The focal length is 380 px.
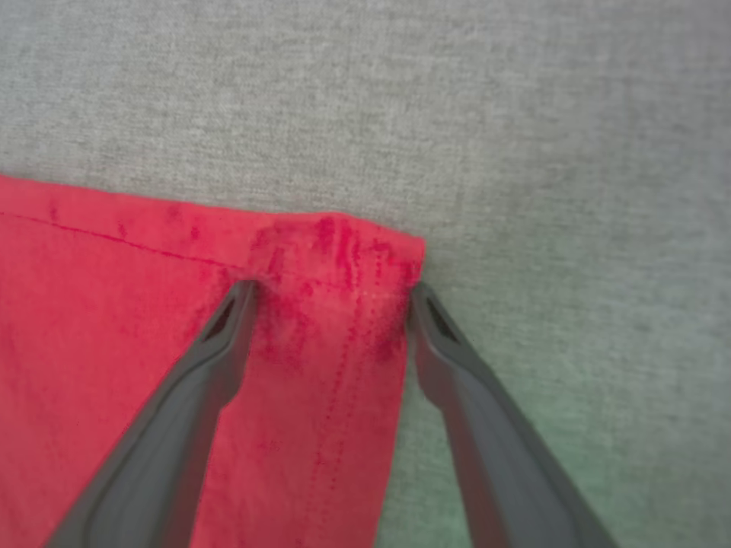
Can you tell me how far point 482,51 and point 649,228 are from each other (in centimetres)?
6.1

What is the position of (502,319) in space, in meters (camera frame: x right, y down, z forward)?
(0.034, 0.011, 0.097)

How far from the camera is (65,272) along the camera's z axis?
0.110 metres

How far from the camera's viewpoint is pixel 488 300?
0.097 metres

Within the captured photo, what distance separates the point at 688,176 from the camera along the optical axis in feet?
0.310

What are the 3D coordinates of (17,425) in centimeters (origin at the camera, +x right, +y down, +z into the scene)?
(-11.7, 5.1, 11.0)

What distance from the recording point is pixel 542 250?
0.097 meters

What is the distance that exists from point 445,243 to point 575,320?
1.42 inches

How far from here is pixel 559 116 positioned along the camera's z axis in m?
0.098

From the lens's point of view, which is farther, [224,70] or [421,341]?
[224,70]

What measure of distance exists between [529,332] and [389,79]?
77mm

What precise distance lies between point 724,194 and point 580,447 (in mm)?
70

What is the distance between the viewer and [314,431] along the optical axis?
3.98 inches

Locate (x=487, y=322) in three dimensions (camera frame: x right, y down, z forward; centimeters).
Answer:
(3.0, 1.2, 9.7)

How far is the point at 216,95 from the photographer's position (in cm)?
10.8

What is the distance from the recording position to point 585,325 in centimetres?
9.5

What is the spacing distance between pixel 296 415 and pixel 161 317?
0.163ft

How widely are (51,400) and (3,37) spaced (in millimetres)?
137

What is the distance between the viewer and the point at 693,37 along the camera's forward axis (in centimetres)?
9.6
